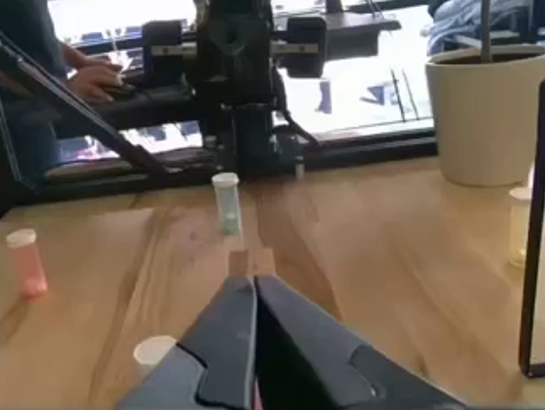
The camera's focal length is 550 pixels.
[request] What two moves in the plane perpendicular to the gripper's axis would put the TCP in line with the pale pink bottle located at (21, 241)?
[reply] The sideways and vertical offset from the gripper's axis to the pale pink bottle located at (21, 241) is 18.4 centimeters to the left and 15.5 centimeters down.
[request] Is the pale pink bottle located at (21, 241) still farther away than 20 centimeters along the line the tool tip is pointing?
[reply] yes
